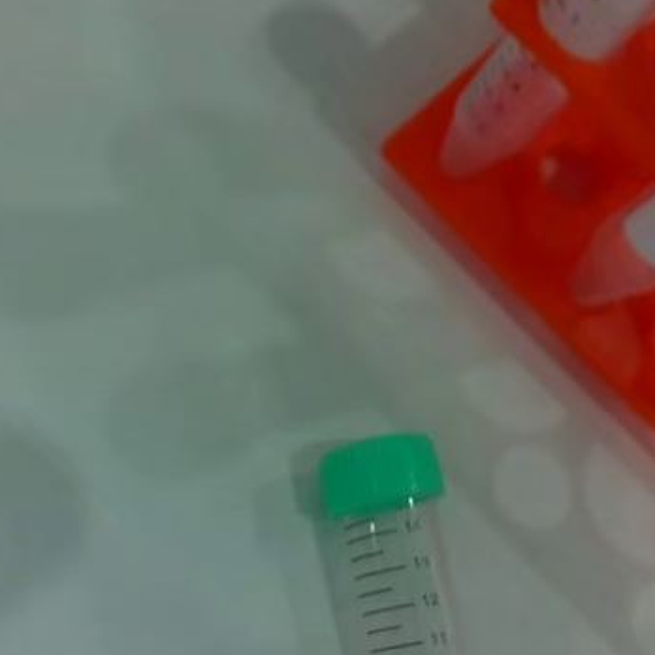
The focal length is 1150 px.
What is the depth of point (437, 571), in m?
0.177
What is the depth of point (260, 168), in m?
0.202
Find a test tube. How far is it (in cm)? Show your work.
Position in the image: (381, 484)
Edge pixels: (345, 647), (453, 632)
Span in pixels = √((453 − 345)² + (647 − 632)²) = 109 px
True span ≈ 1.7 cm
Depth = focal length × true span ÷ span in pixels = 1150 × 1.7 ÷ 109 = 17.9 cm
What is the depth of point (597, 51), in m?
0.165
